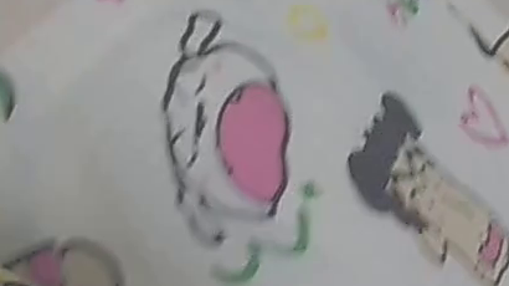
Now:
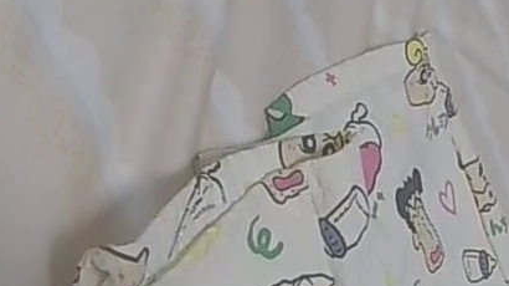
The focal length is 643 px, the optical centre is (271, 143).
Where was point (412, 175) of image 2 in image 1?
[383, 112]
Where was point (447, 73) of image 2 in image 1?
out of view
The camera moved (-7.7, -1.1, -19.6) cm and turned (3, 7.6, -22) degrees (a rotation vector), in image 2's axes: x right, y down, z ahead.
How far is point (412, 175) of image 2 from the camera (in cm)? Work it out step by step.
In image 1: (383, 112)
Lens distortion: small
With the camera's turn undone = (383, 112) rotated by (-3, -7.6, 22) degrees = (296, 173)
Shift in x = 296 - 412 = -116 px
Pixels from centre = 296 - 271 = 25 px
Depth = (focal length * move right - pixels from centre * move ahead) / shift = (643 * (-7.7) - 25 * (-19.6)) / (-116) = (-4951.1 - (-490)) / (-116) = -4461.1 / (-116) = 38.5 cm
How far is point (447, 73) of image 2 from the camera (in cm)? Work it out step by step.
In image 1: out of view, so can't triangulate
Depth ~ 43.7 cm
